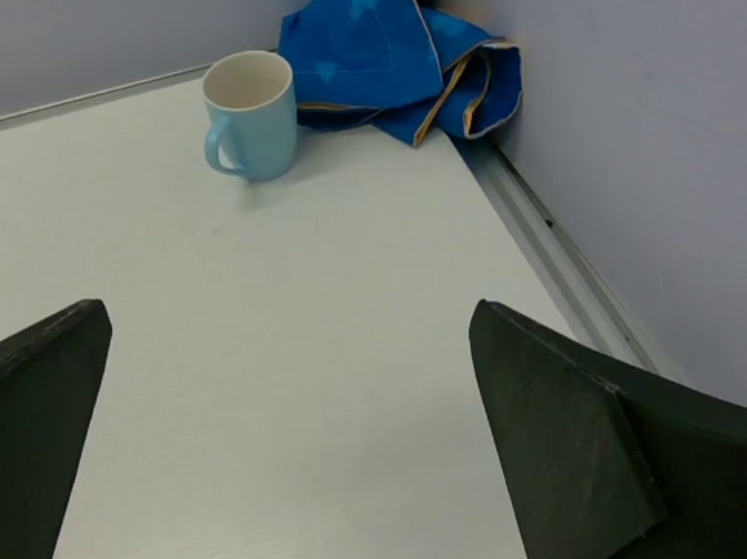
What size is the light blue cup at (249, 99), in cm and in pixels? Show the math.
Real size ≈ 11.5 cm
Edges: (248, 51), (252, 178)
Size in the image = √((252 - 248)² + (178 - 51)²) = 127 px
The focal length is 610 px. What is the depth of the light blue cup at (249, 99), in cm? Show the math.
Depth = focal length · real size / size in the image = 610 · 11.5 / 127 = 55.2 cm
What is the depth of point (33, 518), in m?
0.108
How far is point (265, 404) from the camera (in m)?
0.442
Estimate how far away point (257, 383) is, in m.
0.454
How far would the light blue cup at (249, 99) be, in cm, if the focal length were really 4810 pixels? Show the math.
Depth = focal length · real size / size in the image = 4810 · 11.5 / 127 = 435.6 cm
